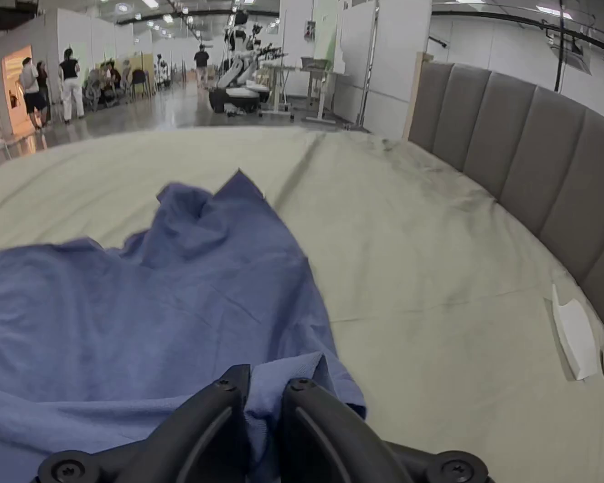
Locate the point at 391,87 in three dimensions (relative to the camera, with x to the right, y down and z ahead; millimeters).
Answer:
(1011, -1659, 2424)

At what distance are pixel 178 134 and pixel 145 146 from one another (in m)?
0.134

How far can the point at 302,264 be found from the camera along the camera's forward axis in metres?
0.241

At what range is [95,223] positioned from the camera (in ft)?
0.884

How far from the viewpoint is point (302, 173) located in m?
0.473

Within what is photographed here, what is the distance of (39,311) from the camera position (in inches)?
5.85

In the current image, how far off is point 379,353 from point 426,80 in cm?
97.4

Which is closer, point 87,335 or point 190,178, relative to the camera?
point 87,335

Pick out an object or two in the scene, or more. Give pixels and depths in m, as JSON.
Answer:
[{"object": "shirt", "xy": [108, 316], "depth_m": 0.170}]

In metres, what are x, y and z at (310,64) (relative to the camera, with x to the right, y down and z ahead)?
(0.198, -2.354, 2.982)

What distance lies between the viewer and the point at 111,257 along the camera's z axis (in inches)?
8.67

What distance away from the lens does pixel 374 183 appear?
1.604 ft

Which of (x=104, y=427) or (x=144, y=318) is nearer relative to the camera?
(x=104, y=427)

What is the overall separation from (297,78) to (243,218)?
200.74 inches

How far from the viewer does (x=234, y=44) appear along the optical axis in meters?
2.858

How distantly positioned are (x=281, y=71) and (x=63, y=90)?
178.64 inches

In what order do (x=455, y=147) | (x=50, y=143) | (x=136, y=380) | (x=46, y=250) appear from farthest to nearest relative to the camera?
(x=50, y=143) → (x=455, y=147) → (x=46, y=250) → (x=136, y=380)

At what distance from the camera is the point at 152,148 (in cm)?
54.1
